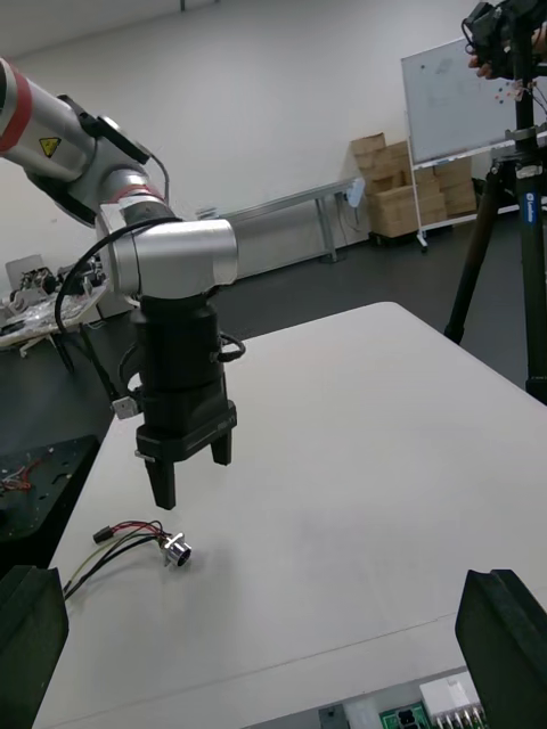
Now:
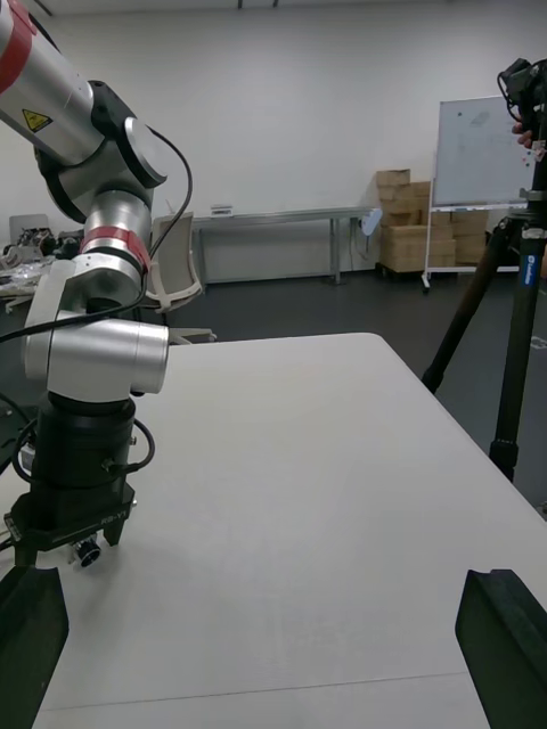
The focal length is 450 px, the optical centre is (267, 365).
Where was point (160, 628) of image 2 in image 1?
[265, 604]
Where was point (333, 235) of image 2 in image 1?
[321, 214]
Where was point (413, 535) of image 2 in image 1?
[475, 479]
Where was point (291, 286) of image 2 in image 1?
[290, 273]
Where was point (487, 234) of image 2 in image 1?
[473, 180]
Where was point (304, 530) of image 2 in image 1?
[373, 494]
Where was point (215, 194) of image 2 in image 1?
[198, 199]
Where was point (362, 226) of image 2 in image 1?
[348, 199]
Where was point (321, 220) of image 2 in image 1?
[307, 202]
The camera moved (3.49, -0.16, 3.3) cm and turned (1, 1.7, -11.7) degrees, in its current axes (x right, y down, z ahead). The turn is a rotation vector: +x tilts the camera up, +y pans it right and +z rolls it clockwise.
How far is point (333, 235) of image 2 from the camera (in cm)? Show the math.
In image 1: (321, 214)
Lens distortion: small
Without the rotation = (321, 214) rotated by (-1, -1.7, 11.7) degrees = (336, 236)
Parallax in x = 336 − 333 = 3 px, too small to triangulate
Depth ≈ 510.3 cm
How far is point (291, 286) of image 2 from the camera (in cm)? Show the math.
In image 1: (290, 273)
Lens distortion: small
Without the rotation = (290, 273) rotated by (-1, -1.7, 11.7) degrees = (294, 286)
Parallax in x = 294 − 291 = 3 px, too small to triangulate
Depth ≈ 512.7 cm
